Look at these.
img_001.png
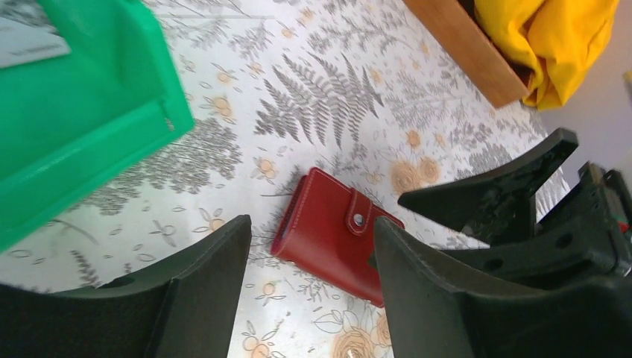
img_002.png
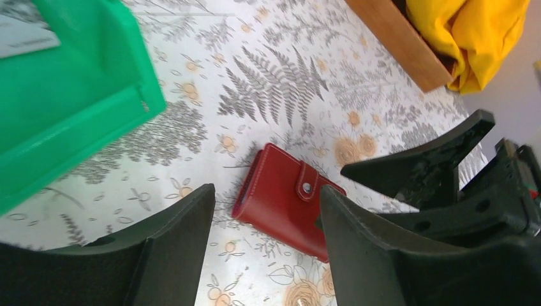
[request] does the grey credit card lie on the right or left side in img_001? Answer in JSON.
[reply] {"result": "left"}
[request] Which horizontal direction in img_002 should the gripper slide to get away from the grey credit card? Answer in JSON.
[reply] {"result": "right"}
